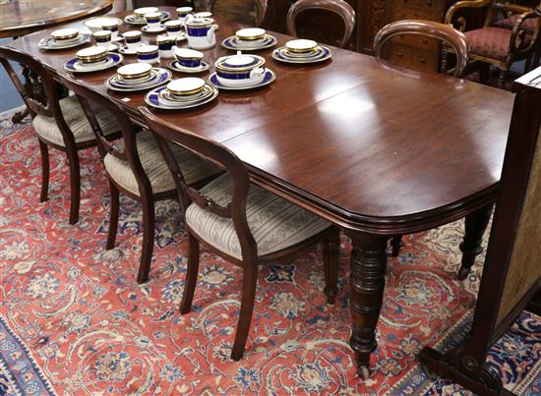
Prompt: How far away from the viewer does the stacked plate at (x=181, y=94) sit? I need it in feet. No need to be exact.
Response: 10 feet

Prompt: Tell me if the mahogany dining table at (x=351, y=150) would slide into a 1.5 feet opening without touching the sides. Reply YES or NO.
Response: NO

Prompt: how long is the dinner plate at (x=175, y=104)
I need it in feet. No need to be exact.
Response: 1 foot

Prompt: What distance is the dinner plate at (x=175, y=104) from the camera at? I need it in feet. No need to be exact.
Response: 10 feet

